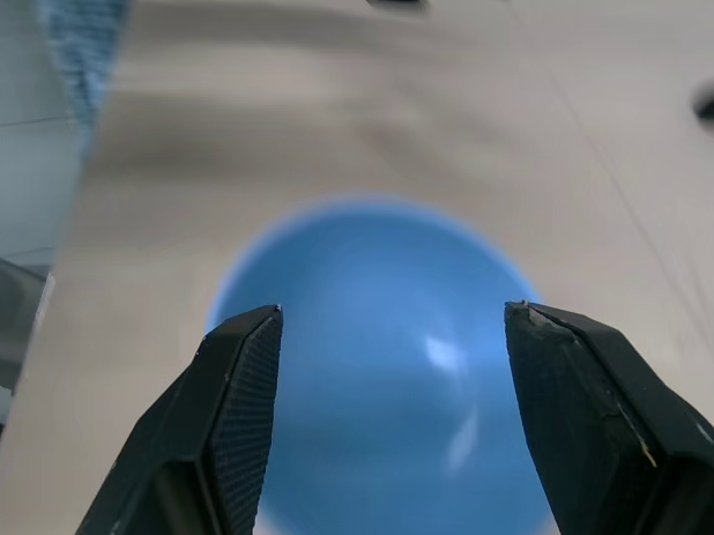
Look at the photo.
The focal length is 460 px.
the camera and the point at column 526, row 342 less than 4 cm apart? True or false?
False.
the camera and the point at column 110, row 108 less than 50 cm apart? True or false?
True.
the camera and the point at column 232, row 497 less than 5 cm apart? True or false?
False.
